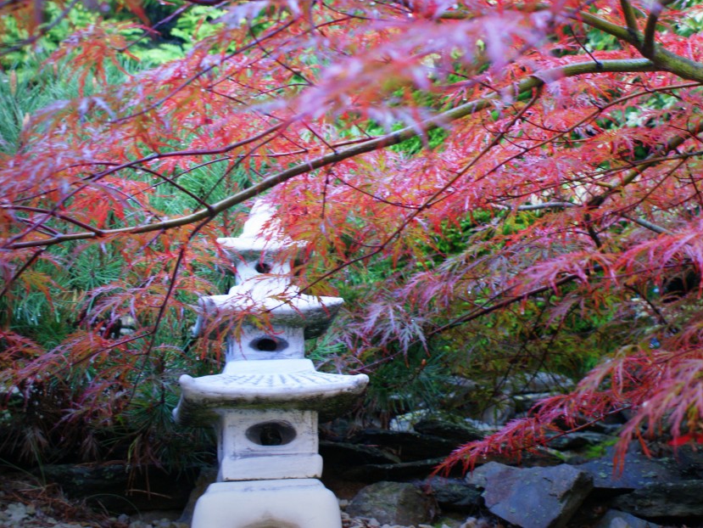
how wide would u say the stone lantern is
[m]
0.42

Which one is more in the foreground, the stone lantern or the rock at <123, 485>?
stone lantern

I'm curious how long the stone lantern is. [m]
0.75

